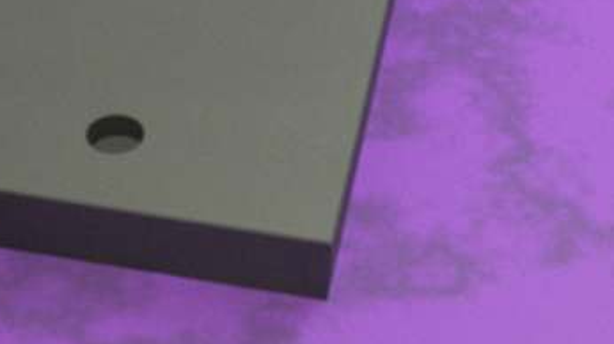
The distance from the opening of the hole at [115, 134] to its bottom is 0.7 cm.
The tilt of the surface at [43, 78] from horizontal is 0 degrees.
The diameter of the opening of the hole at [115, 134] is 1.4 cm.
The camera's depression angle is 44 degrees.
